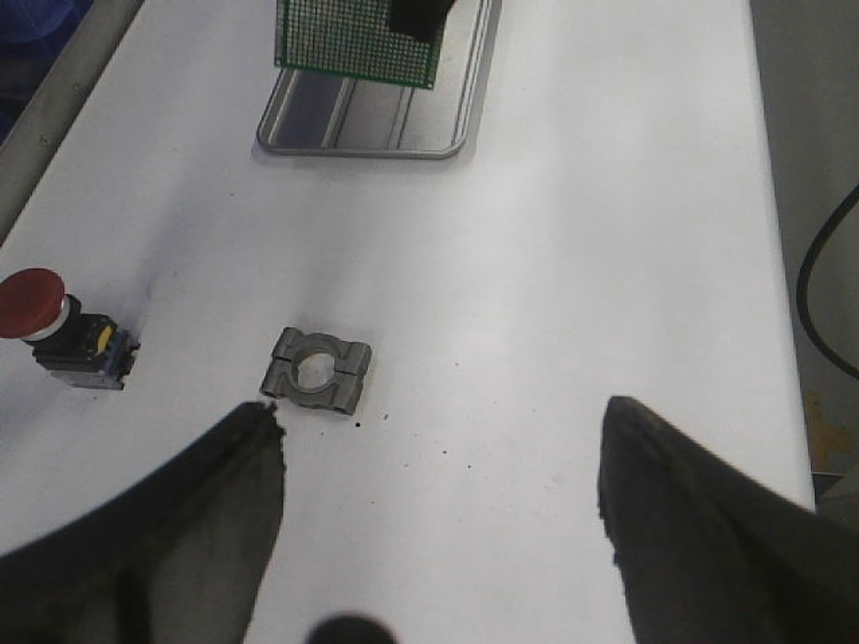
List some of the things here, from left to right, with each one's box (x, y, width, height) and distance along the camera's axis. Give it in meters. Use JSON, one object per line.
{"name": "black bottle with red cap", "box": [0, 268, 138, 121], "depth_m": 0.344}
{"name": "gray metal tray", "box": [258, 0, 243, 158], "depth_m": 0.467}
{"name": "gray metal clamp block", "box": [260, 327, 112, 88], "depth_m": 0.340}
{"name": "green mesh panel", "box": [275, 0, 168, 89], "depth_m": 0.322}

